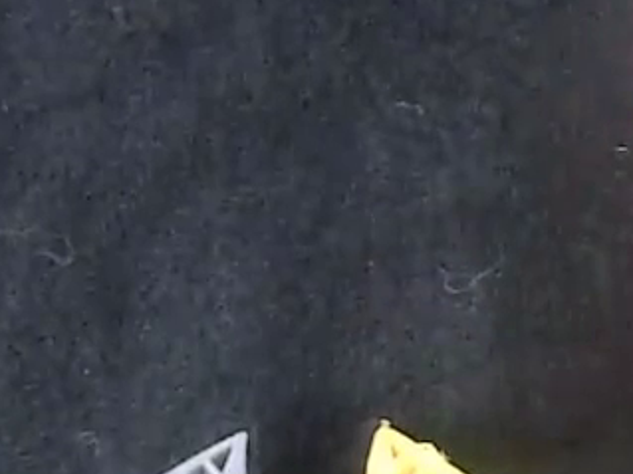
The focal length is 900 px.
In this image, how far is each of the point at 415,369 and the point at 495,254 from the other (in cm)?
2.2

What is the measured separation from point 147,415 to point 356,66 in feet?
0.214

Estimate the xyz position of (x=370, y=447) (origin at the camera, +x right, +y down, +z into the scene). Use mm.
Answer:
(8, 32, 136)

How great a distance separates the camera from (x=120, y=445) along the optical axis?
0.457 ft

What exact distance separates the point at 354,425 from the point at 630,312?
0.046 m

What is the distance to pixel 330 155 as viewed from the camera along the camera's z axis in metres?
0.146

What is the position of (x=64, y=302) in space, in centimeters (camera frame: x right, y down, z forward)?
(-4.0, 1.0, 14.4)

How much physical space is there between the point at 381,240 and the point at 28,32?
6.9cm

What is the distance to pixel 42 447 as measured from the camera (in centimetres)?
14.0

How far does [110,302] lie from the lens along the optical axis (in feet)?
0.471

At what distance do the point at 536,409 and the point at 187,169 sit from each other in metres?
0.067

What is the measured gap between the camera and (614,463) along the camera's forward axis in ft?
0.440

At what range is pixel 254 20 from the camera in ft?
0.496

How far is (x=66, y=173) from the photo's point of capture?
0.148 metres

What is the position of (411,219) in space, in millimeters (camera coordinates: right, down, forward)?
(15, -3, 143)

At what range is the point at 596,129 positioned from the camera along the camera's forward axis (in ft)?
0.474

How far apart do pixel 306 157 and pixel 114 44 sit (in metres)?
0.038

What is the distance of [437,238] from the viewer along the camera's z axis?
142 millimetres
